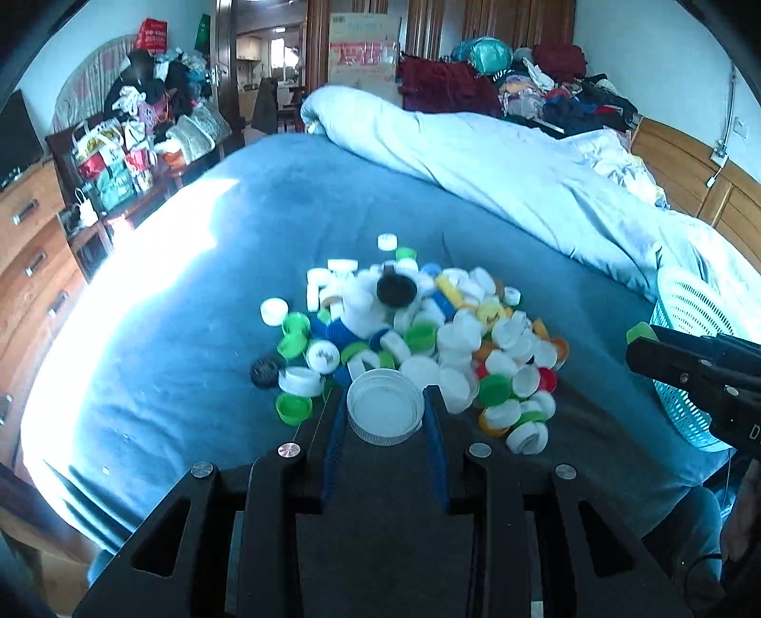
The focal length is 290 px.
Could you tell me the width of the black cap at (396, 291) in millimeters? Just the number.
40

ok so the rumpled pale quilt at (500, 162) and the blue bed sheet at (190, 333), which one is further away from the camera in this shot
rumpled pale quilt

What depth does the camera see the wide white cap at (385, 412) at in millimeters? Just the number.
109

